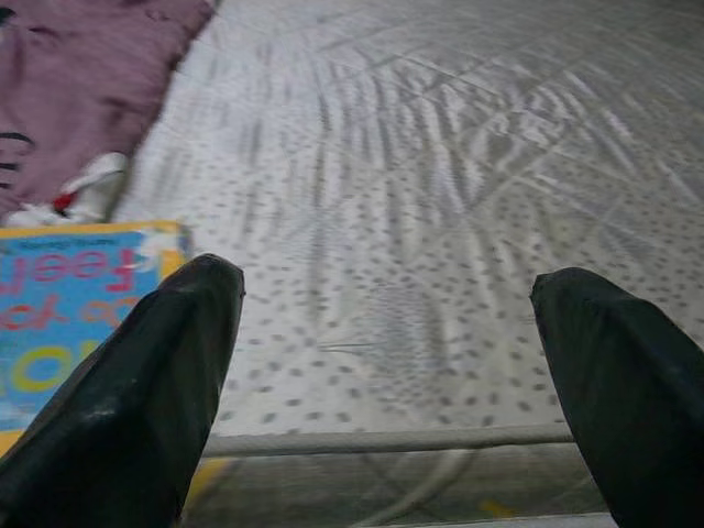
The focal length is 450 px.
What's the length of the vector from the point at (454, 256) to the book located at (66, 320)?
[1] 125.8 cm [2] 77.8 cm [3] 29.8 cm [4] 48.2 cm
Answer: 3
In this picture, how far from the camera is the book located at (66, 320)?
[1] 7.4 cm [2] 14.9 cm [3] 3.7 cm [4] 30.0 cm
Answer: 4
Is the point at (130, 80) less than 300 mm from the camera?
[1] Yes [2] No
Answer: 2
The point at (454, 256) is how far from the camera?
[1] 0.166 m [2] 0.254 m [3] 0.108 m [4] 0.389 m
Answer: 4
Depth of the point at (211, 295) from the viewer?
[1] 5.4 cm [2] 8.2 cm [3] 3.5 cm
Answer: 2
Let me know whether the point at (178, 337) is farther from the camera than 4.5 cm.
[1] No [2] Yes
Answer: 2
